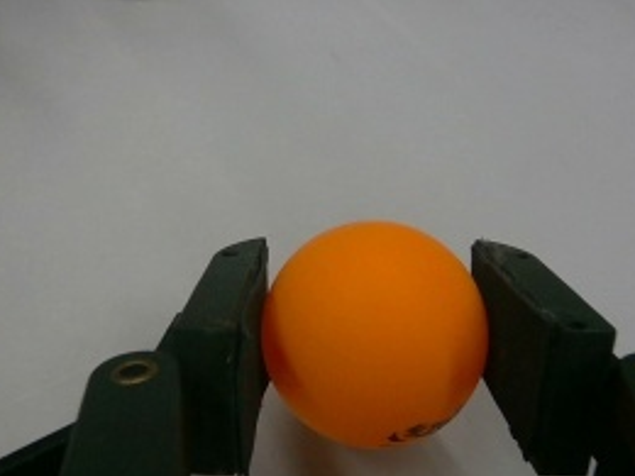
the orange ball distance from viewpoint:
7.1cm
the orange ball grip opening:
3.4cm
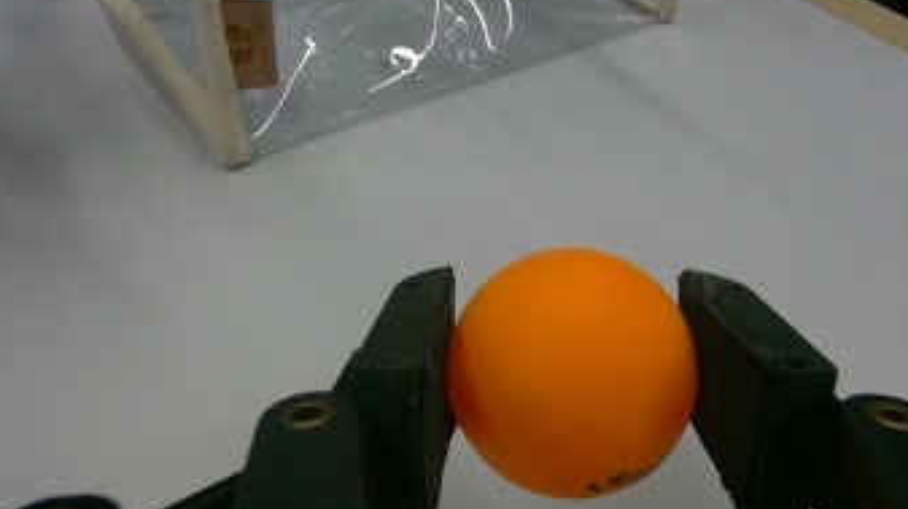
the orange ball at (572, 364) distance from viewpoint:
7.2cm
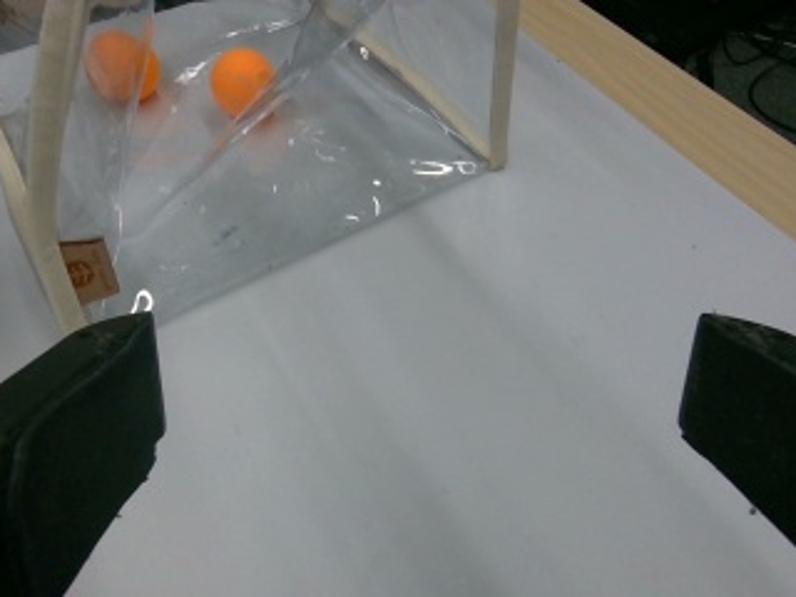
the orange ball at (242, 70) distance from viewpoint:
31.7cm
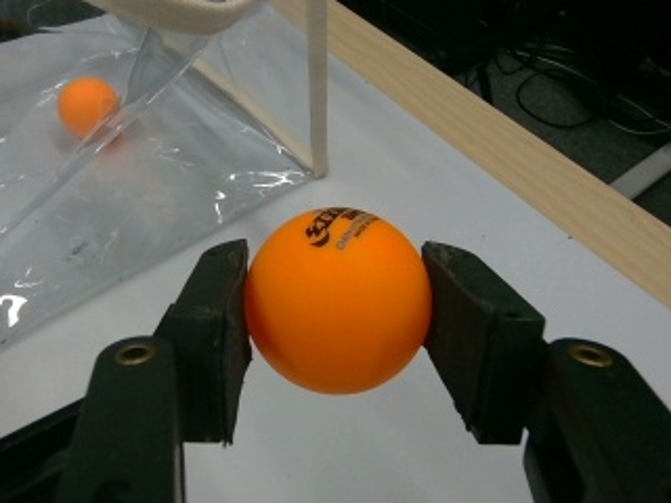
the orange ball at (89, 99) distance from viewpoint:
29.5cm
